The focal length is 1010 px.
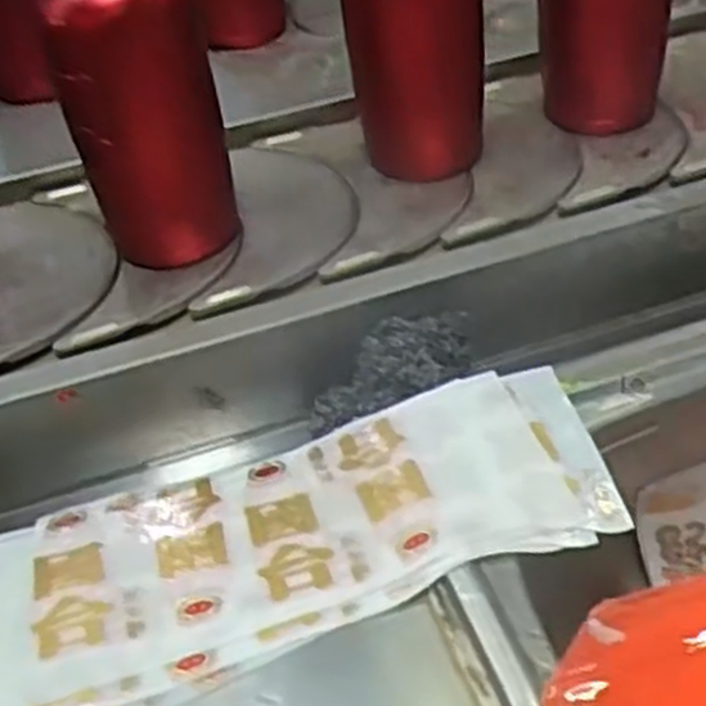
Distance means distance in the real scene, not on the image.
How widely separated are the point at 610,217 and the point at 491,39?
255 millimetres

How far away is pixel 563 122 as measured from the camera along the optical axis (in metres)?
0.668

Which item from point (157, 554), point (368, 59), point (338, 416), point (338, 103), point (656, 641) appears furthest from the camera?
point (338, 103)

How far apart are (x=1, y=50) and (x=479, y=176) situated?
14.81 inches

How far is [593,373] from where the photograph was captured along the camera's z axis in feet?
1.699

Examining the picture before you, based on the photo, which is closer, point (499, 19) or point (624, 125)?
point (624, 125)

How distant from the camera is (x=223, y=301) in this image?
1.842ft

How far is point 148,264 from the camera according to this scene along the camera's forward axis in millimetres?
596

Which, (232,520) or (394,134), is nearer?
(232,520)

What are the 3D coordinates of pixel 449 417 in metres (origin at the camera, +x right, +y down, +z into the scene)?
(0.048, 0.032, 0.499)

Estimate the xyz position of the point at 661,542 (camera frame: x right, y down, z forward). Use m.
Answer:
(0.166, 0.102, 0.539)

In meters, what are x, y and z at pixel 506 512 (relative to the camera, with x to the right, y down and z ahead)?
(0.069, 0.072, 0.456)

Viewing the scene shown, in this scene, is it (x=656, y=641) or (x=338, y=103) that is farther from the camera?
(x=338, y=103)

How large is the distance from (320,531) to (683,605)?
6.41 inches

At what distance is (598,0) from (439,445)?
12.25 inches

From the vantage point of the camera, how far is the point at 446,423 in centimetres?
49.6

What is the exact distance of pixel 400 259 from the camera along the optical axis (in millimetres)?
587

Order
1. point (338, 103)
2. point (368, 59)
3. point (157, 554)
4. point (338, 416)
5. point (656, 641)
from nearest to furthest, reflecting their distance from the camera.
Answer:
1. point (656, 641)
2. point (157, 554)
3. point (338, 416)
4. point (368, 59)
5. point (338, 103)

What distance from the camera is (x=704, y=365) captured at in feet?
1.700

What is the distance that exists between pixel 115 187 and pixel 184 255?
5.9cm

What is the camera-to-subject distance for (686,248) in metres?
0.583

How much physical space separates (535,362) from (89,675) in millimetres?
262

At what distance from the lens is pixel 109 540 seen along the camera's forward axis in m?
0.481
